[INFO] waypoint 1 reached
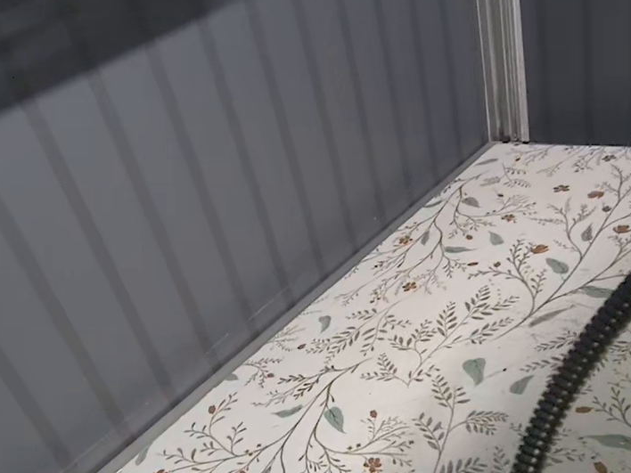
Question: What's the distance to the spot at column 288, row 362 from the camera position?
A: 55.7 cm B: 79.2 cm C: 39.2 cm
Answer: A

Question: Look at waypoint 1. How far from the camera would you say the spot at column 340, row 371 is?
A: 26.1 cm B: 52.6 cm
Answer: B

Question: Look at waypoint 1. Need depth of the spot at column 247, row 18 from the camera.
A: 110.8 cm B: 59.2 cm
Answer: B

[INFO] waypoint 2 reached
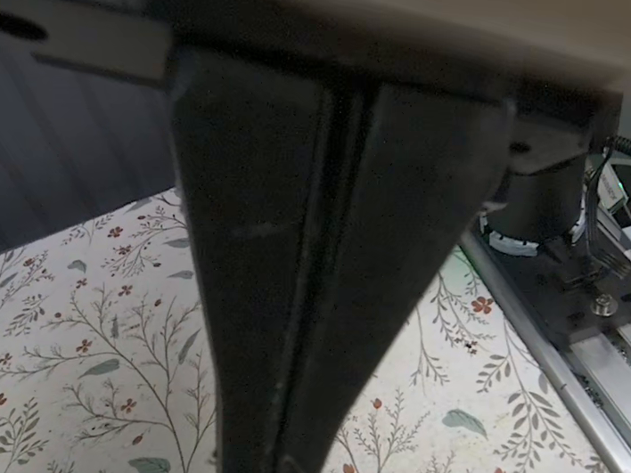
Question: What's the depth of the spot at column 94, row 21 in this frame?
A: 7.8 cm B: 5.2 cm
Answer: A

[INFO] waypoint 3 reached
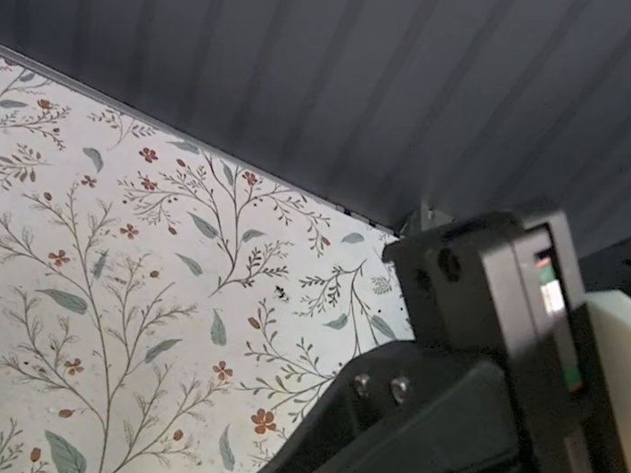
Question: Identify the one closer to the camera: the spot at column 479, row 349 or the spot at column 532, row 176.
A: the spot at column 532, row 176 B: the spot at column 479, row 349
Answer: B

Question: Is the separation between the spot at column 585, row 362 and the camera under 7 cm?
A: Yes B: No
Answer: B

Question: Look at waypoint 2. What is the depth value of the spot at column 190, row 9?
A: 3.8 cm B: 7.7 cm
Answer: B

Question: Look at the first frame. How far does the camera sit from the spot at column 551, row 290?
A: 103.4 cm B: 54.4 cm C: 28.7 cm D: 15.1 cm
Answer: B

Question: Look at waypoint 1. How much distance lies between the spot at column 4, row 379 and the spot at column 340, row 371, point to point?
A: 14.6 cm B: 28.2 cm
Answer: B

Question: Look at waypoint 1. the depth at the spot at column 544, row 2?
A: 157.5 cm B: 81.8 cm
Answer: B

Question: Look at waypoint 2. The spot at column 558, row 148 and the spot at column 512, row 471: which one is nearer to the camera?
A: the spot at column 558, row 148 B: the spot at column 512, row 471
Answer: A

